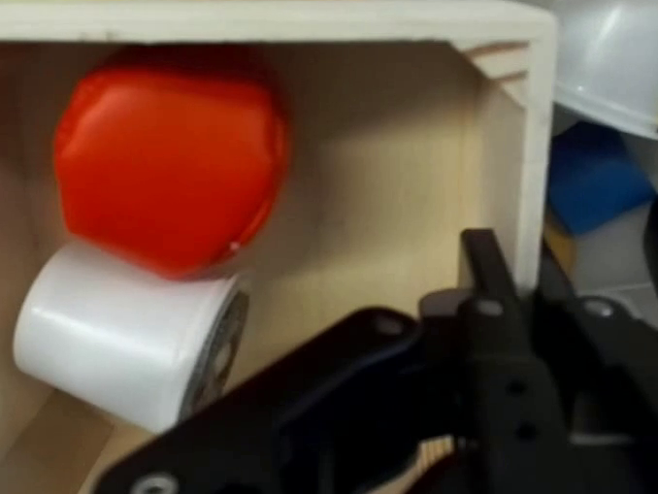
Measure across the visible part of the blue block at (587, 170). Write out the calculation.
Physical span ≈ 3.4 cm
Edge pixels: (567, 129), (612, 220)
Apparent span = √((612 - 567)² + (220 - 129)²) = 102 px
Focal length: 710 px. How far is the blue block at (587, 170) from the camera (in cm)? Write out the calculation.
Depth = focal length · physical span / apparent span = 710 · 3.4 / 102 = 23.7 cm
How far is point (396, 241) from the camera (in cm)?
21.3
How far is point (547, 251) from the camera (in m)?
0.15
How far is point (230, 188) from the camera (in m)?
0.16
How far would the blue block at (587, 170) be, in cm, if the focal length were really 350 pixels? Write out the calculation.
Depth = focal length · physical span / apparent span = 350 · 3.4 / 102 = 11.7 cm
